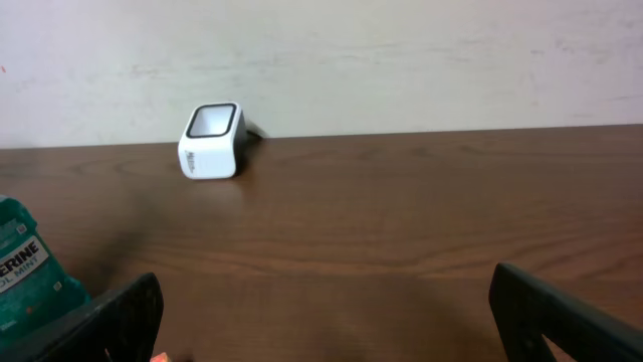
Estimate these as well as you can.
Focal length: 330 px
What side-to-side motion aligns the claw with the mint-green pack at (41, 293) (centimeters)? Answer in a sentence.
The left/right displacement of the mint-green pack at (41, 293) relative to the tool tip is 22.5 centimeters left.

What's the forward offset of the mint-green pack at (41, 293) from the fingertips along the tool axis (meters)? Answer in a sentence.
Looking down the gripper's axis, the fingertips are behind the mint-green pack at (41, 293) by 0.126 meters.

